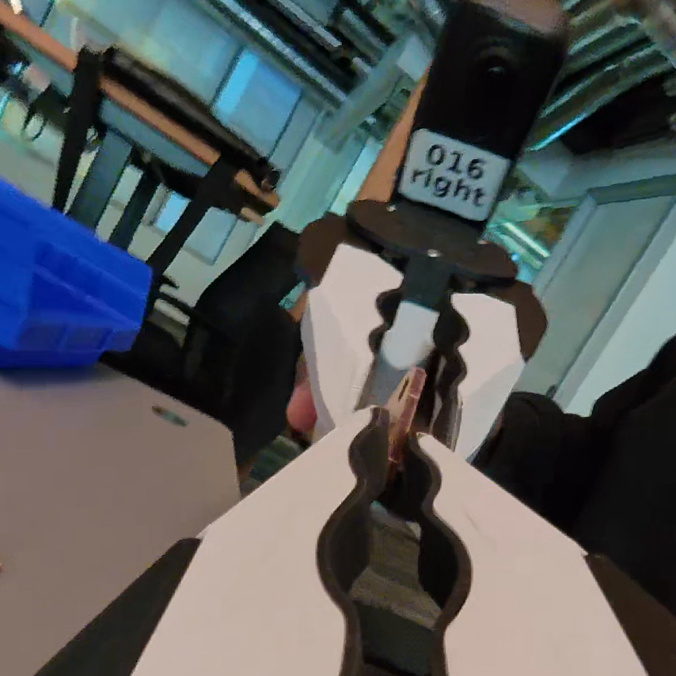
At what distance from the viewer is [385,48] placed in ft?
17.780

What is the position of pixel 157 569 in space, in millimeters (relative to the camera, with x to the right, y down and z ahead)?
(-25, 33, 88)

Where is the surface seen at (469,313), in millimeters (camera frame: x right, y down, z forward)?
(47, -6, 222)

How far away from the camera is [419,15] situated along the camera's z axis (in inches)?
161.67

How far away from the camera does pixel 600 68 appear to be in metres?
3.580

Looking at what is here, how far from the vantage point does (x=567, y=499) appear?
0.372 m

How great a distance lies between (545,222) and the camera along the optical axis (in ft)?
16.658

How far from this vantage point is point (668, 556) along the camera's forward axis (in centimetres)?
26.6

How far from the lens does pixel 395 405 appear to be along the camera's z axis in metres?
0.161

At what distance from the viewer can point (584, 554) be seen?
87 millimetres

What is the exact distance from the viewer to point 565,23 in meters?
0.240
